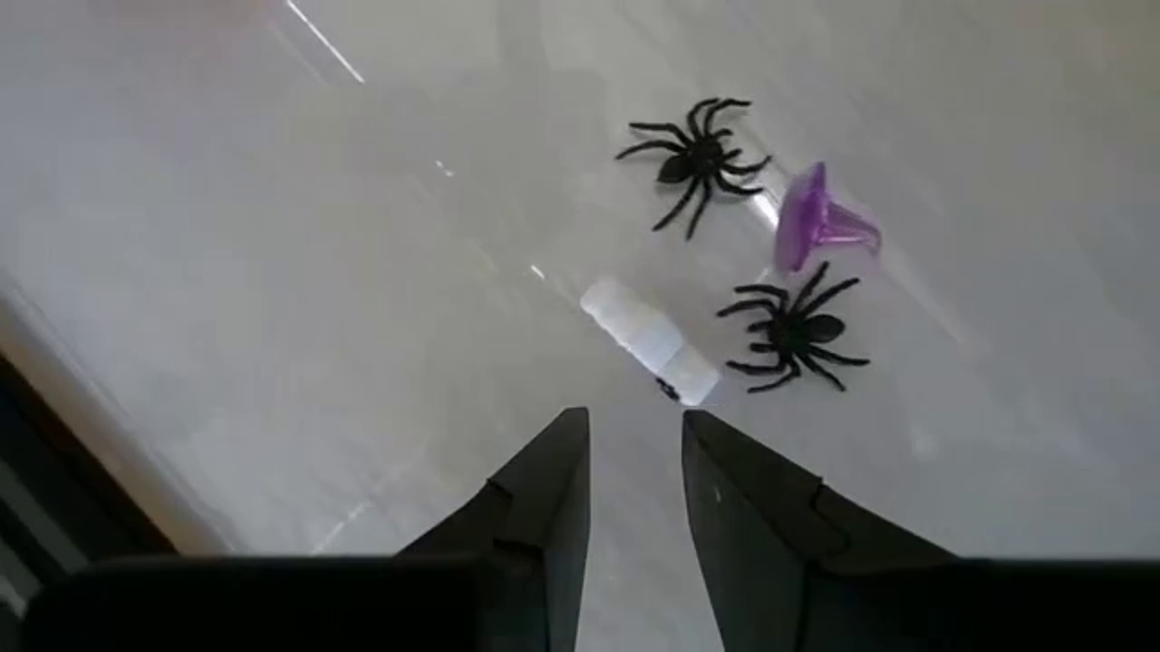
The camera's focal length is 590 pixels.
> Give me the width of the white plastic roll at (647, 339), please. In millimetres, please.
12 millimetres
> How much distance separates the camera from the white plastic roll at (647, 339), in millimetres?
137 millimetres
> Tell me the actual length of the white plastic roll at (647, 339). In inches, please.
1.5 inches
